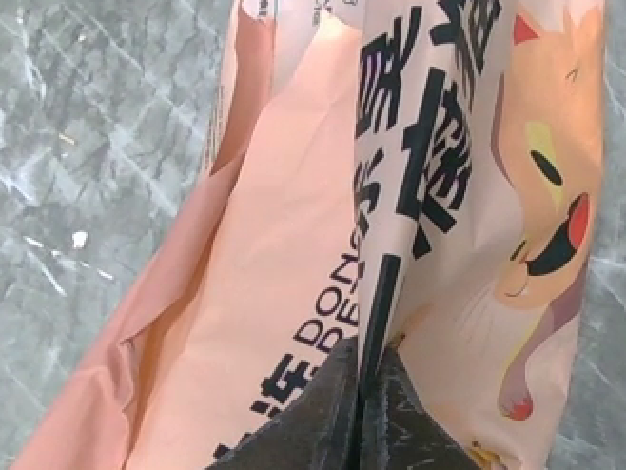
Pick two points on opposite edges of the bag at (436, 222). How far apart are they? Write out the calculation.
Real span ≈ 11.3 cm
Edges: (213, 119), (581, 289)
Span in the image = √((581 - 213)² + (289 - 119)²) = 405 px
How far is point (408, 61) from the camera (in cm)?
12.6
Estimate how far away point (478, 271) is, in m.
0.163
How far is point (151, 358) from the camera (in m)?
0.173
